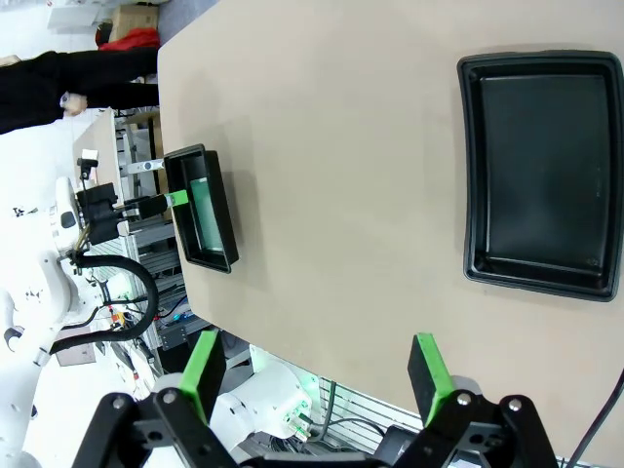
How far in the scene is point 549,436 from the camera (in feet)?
0.897

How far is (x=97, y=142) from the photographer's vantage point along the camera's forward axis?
149.5 cm

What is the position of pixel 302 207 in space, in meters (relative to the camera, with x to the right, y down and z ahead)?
(-0.012, -0.046, 0.442)

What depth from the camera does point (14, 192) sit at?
80.64 inches

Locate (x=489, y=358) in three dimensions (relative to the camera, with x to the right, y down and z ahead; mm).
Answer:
(183, 118, 313)

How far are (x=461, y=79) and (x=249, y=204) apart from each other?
13.94 inches

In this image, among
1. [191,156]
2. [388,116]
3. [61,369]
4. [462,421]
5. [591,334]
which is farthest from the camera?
[61,369]

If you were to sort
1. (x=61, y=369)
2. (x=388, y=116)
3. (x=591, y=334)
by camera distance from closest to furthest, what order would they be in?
(x=591, y=334) → (x=388, y=116) → (x=61, y=369)

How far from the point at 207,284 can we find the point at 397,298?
16.71 inches

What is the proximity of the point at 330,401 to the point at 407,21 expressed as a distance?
63.7 centimetres

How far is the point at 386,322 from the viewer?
39.6 cm

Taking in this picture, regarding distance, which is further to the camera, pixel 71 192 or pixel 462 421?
pixel 71 192

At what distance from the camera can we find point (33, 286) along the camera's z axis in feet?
1.304

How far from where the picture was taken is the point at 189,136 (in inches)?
23.15

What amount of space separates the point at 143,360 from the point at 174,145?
1.406 metres

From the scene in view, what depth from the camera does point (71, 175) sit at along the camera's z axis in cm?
245.1

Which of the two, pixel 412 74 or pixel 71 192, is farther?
pixel 71 192

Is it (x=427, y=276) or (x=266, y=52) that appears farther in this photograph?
(x=266, y=52)

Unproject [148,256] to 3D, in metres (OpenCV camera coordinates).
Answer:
(-1.045, 0.085, 2.069)

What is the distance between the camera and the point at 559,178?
0.232 meters

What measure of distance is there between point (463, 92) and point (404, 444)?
59.9cm

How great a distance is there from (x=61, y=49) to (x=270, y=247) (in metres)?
3.176

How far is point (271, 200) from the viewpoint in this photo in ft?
1.569
